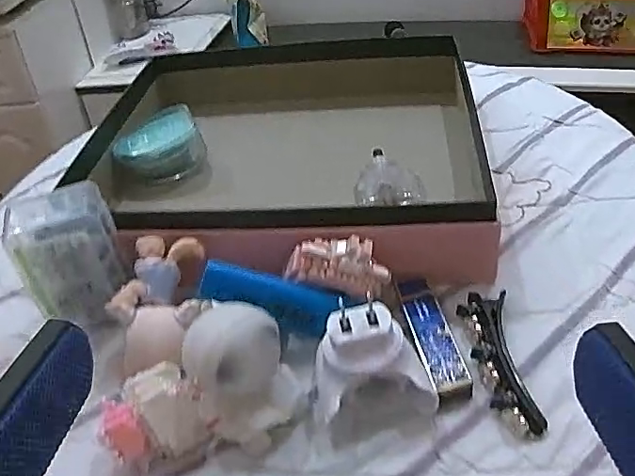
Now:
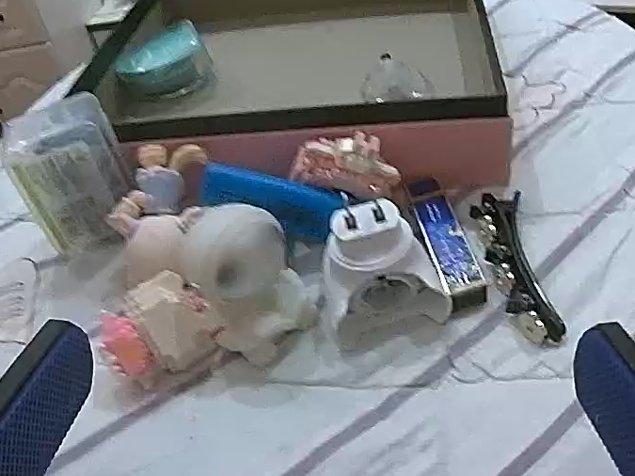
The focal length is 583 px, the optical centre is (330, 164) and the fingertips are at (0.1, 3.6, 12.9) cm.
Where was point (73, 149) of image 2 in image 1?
[74, 237]
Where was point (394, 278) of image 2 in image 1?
[385, 377]
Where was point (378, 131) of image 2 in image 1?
[371, 233]
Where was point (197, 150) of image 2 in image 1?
[194, 244]
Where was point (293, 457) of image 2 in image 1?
out of view
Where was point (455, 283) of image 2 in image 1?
[442, 381]
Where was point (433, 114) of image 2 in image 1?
[424, 218]
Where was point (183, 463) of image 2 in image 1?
out of view
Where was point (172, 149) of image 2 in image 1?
[170, 241]
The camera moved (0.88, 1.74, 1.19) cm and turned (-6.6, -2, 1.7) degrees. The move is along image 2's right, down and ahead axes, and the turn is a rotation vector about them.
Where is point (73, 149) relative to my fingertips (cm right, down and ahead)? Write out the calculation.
Match in image 1: (74, 237)
Lens distortion: large, but it mostly cancels out here
With the camera's turn undone = (74, 237) rotated by (6.6, 2, -1.7) degrees = (101, 176)
Disparity in x = 101 - 73 = 28 px
Pixels from centre = 101 - 330 = -229 px
Depth = (focal length * move right - pixels from centre * move ahead) / disparity = (583 * 0.88 - (-229) * 1.19) / 28 = (513.04 - (-272.51)) / 28 = 785.55 / 28 = 28.1 cm
Right of the camera ~ -13.3 cm
Down from the camera ~ -0.8 cm
Offset = (right, down, depth) - fingertips = (-13.3, -0.8, 28.1) - (0.1, 3.6, 12.9) = (-13.4, -4.4, 15.2) cm
Between the fingers? no
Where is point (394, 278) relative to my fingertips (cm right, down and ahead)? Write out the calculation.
Match in image 1: (385, 377)
Lens distortion: too large to triangulate
Depth ~ 25.1 cm
Right of the camera = (x - centre x) * depth / focal length = (394 - 330) * 25.1 / 583 = 2.8 cm
Down from the camera = (y - centre y) * depth / focal length = (278 - 164) * 25.1 / 583 = 4.9 cm
Offset = (right, down, depth) - fingertips = (2.8, 4.9, 25.1) - (0.1, 3.6, 12.9) = (2.7, 1.3, 12.2) cm
Between the fingers? no
